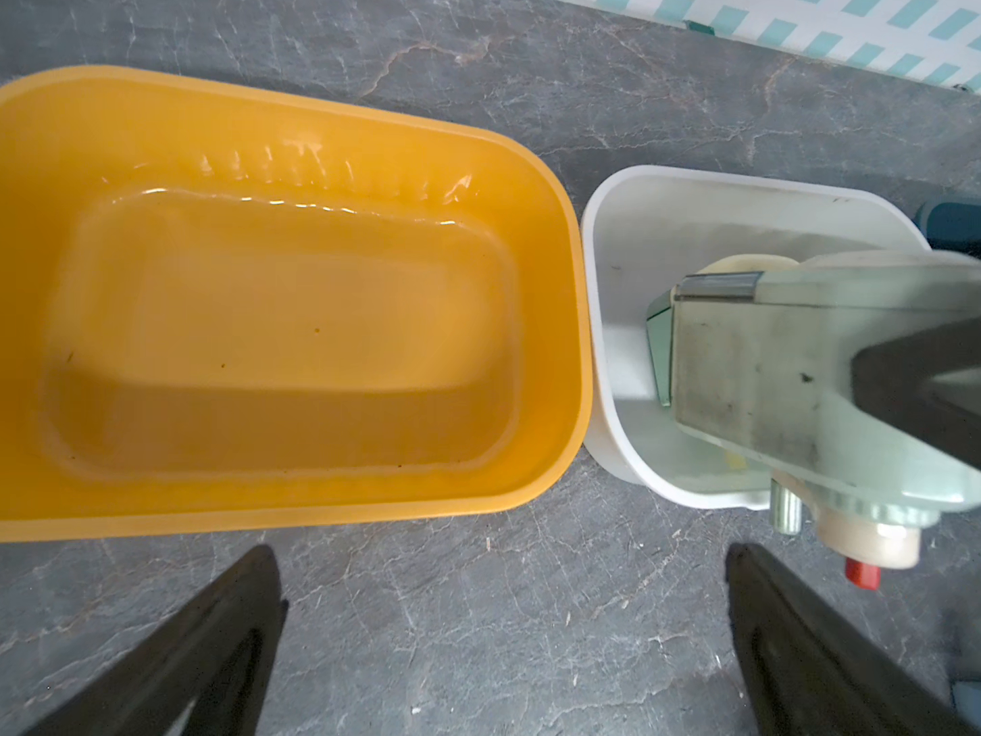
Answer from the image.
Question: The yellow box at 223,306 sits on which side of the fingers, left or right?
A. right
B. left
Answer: B

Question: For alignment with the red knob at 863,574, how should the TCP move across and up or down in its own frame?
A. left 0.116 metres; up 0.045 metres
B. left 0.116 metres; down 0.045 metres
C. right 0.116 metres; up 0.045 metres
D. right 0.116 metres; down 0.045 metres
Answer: D

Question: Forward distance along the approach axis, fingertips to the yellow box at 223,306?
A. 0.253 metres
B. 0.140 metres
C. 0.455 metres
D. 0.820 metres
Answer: B

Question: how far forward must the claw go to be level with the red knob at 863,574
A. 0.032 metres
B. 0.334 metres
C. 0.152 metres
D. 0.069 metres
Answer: A

